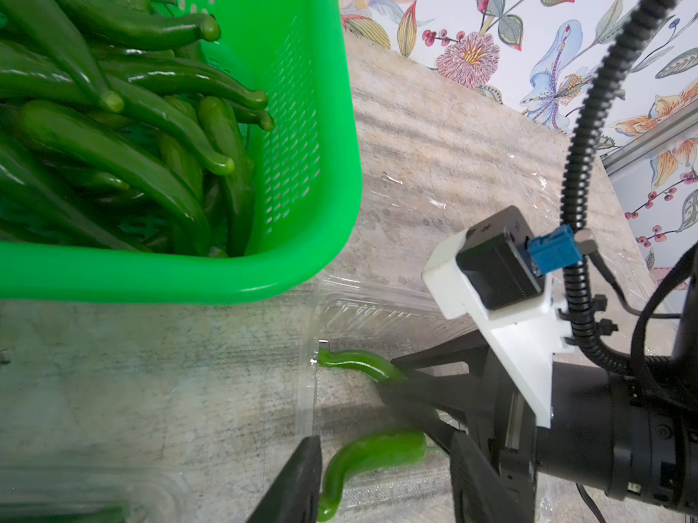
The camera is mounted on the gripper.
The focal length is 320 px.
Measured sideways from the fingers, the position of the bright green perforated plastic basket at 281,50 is 3.1 inches to the left.
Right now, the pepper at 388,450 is 4.2 inches from the gripper tips.
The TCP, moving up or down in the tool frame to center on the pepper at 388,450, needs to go 3.4 inches down.
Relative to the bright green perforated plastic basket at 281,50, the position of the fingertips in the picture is lower.
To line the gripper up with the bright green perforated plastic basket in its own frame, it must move 4.8 inches up.
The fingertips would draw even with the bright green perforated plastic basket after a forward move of 8.3 inches.
